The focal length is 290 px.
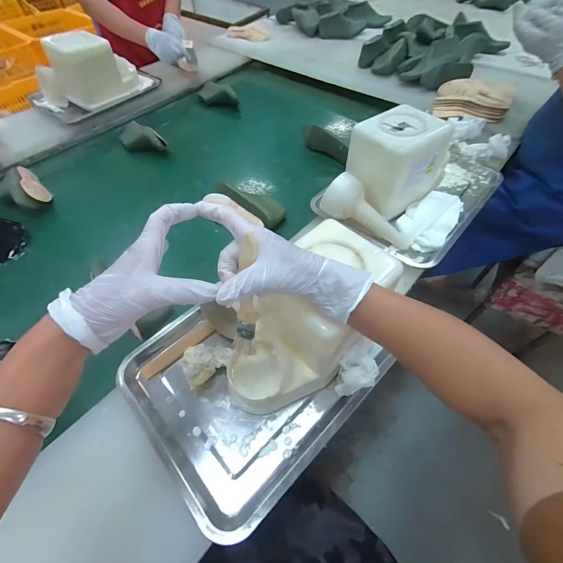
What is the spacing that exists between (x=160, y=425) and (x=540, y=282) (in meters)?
1.04

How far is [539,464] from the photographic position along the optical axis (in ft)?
0.65

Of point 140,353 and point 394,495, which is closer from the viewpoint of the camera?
point 140,353

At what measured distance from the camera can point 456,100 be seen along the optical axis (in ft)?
2.76

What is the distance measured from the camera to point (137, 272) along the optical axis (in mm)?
238

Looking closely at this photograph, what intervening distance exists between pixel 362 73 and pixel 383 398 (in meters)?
1.22

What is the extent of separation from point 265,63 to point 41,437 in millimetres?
1464

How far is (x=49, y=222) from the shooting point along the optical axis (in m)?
0.71

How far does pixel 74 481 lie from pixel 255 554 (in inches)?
11.17

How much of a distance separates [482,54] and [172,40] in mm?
1079

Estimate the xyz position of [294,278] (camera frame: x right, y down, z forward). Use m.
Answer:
(0.012, -0.003, 0.269)

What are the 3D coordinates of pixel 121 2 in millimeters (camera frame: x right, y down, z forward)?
(-564, -986, 1008)

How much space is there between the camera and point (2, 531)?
30.1 cm

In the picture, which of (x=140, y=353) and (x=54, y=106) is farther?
(x=54, y=106)

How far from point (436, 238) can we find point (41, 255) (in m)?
0.89

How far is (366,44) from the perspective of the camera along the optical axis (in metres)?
1.00

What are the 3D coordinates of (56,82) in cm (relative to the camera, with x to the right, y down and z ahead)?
(-70.3, -62.3, 89.1)

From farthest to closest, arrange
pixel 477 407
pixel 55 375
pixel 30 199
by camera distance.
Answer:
1. pixel 30 199
2. pixel 477 407
3. pixel 55 375

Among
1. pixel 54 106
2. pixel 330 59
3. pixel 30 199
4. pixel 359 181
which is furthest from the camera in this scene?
pixel 330 59

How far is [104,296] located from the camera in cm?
22.2

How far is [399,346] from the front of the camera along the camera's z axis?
0.886 ft

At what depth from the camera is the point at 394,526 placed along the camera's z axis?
85.9cm

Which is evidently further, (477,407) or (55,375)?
(477,407)
